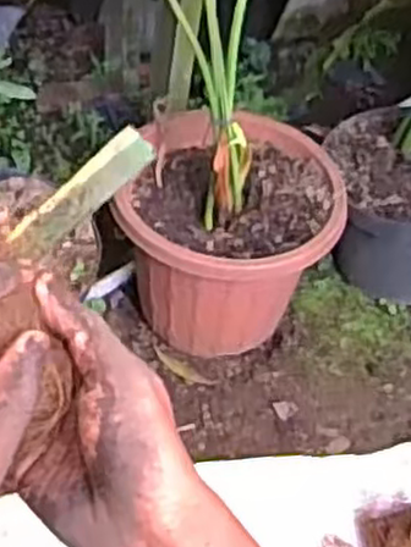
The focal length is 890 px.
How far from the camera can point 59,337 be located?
1.324ft

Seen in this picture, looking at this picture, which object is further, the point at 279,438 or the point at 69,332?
the point at 279,438

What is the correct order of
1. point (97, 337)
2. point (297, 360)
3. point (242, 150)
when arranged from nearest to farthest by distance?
point (97, 337) → point (242, 150) → point (297, 360)

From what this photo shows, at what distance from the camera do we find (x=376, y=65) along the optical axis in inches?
73.98

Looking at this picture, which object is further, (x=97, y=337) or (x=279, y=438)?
(x=279, y=438)

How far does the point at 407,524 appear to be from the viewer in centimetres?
95.9

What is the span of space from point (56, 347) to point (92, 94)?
1.206m

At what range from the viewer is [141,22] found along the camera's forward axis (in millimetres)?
1554

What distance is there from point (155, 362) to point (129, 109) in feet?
1.864

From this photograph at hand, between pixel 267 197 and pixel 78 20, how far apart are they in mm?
757

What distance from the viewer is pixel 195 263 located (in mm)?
1066

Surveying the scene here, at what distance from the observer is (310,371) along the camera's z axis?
122.8 cm

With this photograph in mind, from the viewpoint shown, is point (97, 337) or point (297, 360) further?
point (297, 360)

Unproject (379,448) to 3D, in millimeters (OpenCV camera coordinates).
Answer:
(225, 227, 1138)

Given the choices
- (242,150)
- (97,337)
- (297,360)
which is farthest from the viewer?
(297,360)

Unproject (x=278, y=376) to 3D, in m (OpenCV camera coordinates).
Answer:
(0.100, 0.143, 1.218)

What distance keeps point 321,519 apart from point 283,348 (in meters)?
0.288

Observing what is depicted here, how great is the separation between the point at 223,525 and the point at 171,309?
76.8 centimetres

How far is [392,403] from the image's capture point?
1.195 m

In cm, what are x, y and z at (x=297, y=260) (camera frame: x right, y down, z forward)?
(11.2, -1.4, 108.5)

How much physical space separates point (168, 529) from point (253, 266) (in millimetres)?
693

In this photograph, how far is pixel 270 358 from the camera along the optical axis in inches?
48.66

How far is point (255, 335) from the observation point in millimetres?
1210
